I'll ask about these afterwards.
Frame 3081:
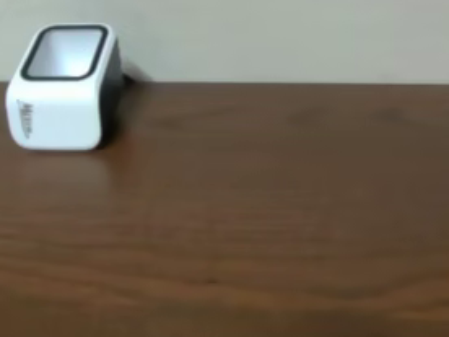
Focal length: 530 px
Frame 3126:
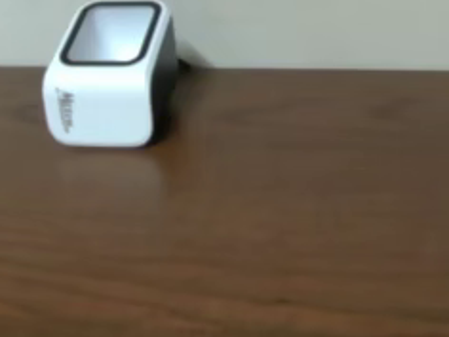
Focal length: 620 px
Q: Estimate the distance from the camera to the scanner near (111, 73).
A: 18.7 inches from the camera.
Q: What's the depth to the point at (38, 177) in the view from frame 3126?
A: That's 19.0 inches.
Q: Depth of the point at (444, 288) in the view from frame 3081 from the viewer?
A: It's 13.1 inches away.
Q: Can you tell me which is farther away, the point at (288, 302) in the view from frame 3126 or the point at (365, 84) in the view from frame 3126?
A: The point at (365, 84) in the view from frame 3126, by depth.
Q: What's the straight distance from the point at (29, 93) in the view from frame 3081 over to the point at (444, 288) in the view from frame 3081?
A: They're about 14.4 inches apart.
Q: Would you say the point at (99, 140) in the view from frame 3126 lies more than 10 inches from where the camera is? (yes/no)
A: Yes.
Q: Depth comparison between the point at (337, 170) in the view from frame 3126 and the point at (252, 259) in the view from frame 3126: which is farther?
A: I think the point at (337, 170) in the view from frame 3126.
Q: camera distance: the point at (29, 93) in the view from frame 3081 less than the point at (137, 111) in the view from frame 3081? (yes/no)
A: Yes.
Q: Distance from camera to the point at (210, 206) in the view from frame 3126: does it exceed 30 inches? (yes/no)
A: No.
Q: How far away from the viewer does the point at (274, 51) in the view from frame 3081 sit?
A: Somewhere near 23.2 inches.
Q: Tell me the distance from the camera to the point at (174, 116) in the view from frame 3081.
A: It's about 21.8 inches away.
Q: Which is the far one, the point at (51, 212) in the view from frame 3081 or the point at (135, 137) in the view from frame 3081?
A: The farther one is the point at (135, 137) in the view from frame 3081.
